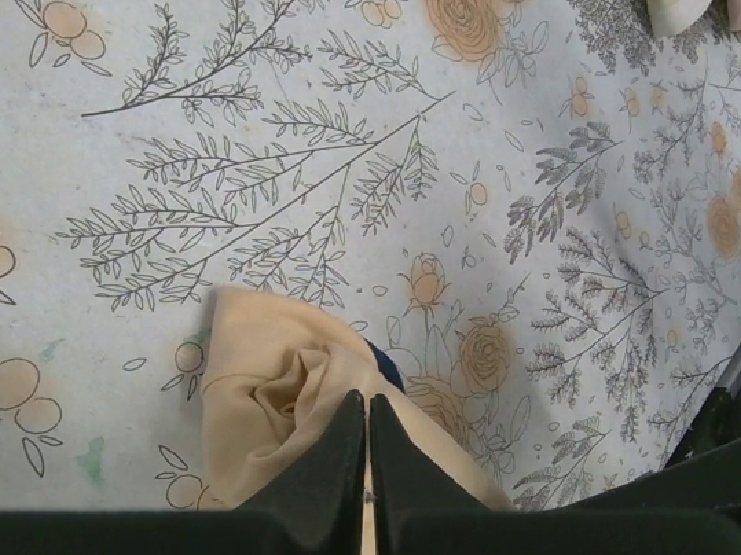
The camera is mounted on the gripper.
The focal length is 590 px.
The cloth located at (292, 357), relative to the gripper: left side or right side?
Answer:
left
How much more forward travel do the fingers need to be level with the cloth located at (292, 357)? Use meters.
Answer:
0.015 meters
